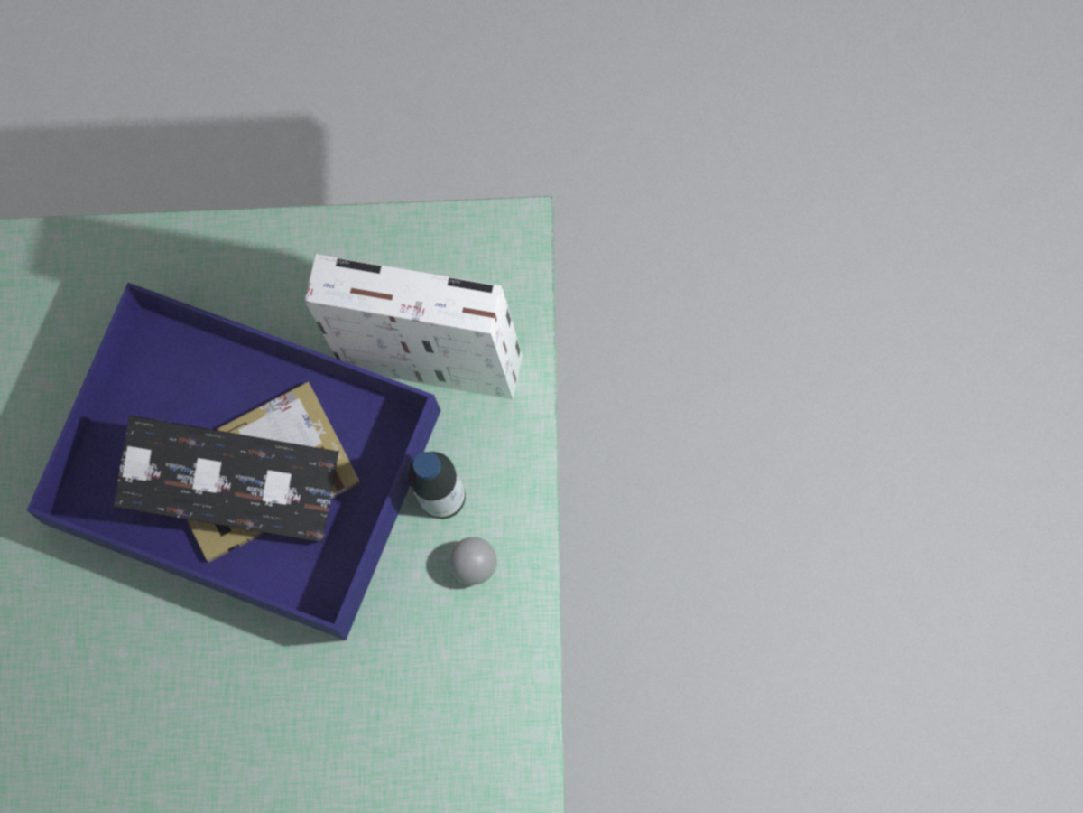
The straight-line distance between the ball seen at [473, 561] and the bottle seen at [437, 484] is 0.11 meters.
By my estimate, the point at [297, 180] is 4.03 meters from the camera.
The real-world distance between the point at [399, 544] and the box seen at [226, 479] is approximately 0.22 meters.
The estimated depth of the point at [846, 640] from the camera is 3.80 meters.
